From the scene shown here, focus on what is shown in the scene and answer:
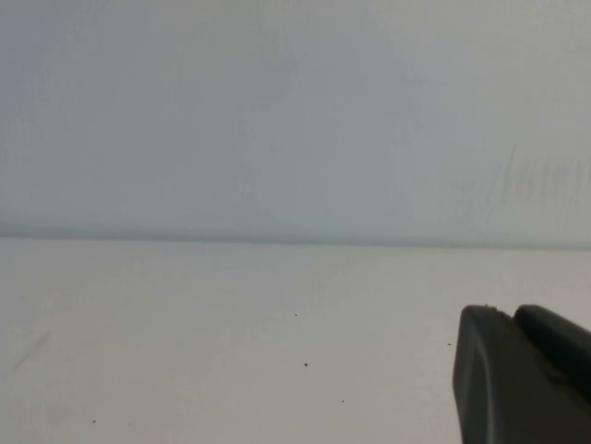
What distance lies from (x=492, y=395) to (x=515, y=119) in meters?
0.578

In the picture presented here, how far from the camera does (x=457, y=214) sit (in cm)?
64.3

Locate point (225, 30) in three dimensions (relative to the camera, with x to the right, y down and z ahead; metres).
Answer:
(-0.067, -0.201, 0.566)

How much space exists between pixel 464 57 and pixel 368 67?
0.095m

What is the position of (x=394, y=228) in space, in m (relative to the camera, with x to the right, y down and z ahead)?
(0.121, -0.001, 0.655)

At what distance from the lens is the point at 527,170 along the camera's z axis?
24.21 inches

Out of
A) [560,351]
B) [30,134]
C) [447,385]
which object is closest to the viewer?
[560,351]

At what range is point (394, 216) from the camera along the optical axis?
2.128 feet

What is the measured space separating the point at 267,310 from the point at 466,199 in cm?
26.1

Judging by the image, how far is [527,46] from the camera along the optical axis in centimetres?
55.7

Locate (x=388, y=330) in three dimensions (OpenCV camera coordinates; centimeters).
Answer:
(9.1, 9.5, 52.6)

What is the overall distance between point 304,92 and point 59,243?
0.376 metres

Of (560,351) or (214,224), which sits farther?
(214,224)

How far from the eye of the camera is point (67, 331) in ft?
1.734

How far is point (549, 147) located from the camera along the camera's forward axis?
23.72 inches

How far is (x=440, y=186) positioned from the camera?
2.063 feet

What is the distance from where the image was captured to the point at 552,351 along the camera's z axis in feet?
0.300

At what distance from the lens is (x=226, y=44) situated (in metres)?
0.572

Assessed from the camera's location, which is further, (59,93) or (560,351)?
(59,93)

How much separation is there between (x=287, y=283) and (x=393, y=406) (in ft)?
0.706

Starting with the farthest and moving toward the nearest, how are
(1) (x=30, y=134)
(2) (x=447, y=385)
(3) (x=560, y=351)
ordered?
(1) (x=30, y=134) → (2) (x=447, y=385) → (3) (x=560, y=351)

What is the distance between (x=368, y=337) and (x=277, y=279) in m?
0.144

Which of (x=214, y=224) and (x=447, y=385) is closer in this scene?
(x=447, y=385)
